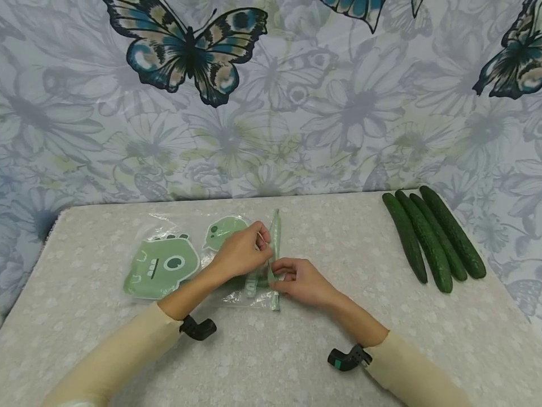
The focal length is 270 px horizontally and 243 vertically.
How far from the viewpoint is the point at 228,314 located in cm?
53.1

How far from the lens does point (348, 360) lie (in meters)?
0.438

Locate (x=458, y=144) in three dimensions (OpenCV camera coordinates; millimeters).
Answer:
(454, -158, 653)

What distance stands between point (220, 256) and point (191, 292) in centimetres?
8.5

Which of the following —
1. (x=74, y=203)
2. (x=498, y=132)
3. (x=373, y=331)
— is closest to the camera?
(x=373, y=331)

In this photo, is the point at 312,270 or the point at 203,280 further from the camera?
the point at 312,270

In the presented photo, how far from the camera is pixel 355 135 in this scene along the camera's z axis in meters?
0.588

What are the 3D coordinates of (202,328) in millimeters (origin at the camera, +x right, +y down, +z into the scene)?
(-111, 226, 441)

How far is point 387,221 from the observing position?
0.686 m

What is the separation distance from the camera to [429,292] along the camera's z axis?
564 mm

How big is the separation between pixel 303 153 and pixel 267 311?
1.252ft

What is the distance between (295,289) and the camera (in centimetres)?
48.9

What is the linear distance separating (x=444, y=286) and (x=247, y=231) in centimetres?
42.3

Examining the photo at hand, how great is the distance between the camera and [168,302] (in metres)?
0.410

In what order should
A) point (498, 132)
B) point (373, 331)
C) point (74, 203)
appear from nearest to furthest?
point (373, 331)
point (498, 132)
point (74, 203)

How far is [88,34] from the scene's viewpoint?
380 millimetres

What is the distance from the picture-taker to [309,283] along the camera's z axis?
486mm

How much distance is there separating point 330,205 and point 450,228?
28.2 cm

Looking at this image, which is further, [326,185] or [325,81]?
[326,185]

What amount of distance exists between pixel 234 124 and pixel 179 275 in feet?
1.192

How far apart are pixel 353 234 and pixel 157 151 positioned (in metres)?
0.497

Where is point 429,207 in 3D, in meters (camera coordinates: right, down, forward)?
(0.400, 0.010, 0.686)

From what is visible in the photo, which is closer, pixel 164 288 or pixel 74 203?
pixel 164 288
